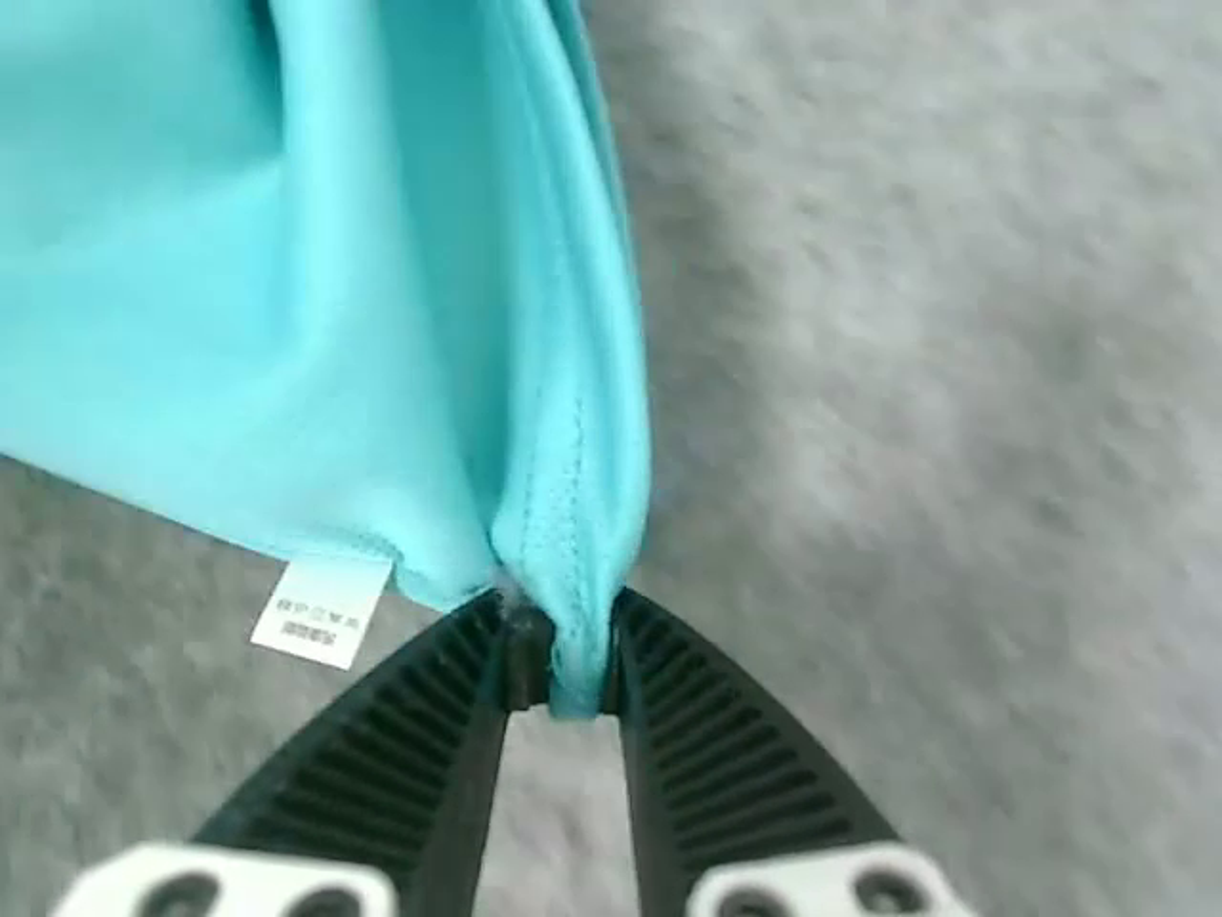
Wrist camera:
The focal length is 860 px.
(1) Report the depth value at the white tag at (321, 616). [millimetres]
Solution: roughly 155 millimetres
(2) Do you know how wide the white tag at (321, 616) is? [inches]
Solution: roughly 0.7 inches
